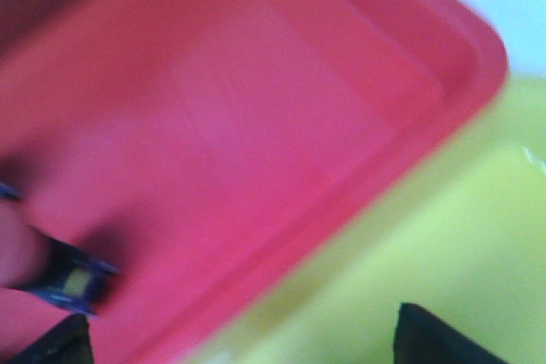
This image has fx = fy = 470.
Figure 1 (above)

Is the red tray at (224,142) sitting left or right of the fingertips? Left.
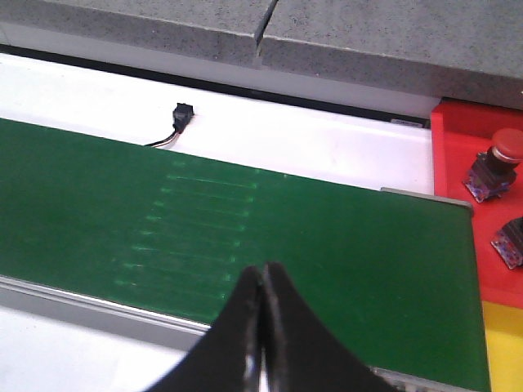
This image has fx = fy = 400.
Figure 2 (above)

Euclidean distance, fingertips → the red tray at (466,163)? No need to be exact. 17 inches.
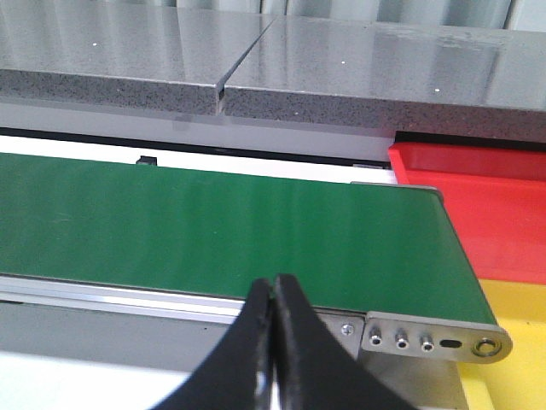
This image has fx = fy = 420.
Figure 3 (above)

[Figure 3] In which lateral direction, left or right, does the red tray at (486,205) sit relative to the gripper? Right.
